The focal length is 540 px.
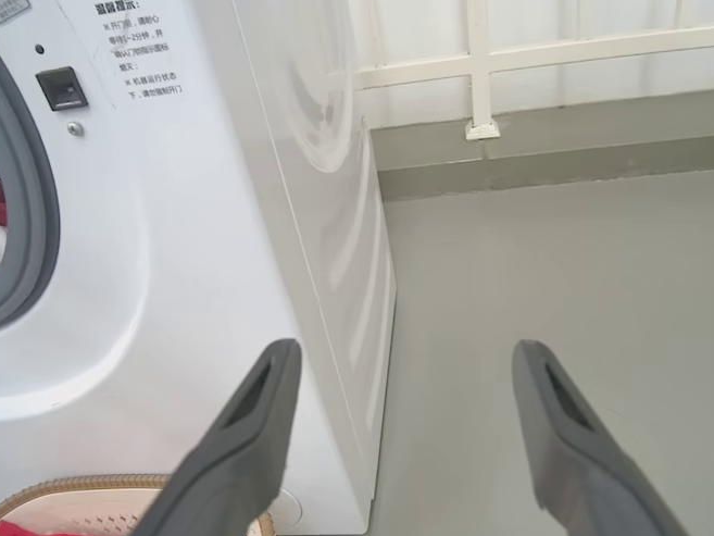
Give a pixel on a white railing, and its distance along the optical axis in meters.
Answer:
[671, 37], 1.143 meters

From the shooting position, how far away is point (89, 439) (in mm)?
481

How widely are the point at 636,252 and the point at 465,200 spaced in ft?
1.302

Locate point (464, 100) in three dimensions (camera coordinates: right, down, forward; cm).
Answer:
(26.4, -40.9, 133.6)

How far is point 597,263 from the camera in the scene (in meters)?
0.900

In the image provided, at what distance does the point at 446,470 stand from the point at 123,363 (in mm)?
382

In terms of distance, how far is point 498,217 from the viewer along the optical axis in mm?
1098

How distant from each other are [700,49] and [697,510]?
1.054 metres

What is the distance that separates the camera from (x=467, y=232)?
107.3 cm

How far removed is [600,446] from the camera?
7.8cm

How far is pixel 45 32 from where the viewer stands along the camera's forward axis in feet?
1.012

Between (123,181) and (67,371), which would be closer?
(123,181)

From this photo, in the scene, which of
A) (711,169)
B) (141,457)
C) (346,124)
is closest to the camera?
(141,457)

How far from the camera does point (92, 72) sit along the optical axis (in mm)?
316

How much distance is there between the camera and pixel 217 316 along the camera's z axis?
1.255 feet

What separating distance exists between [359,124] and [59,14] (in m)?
0.422

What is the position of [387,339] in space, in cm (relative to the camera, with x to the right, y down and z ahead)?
(4.3, 10.5, 76.3)

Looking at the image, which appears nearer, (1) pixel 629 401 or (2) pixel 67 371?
(2) pixel 67 371
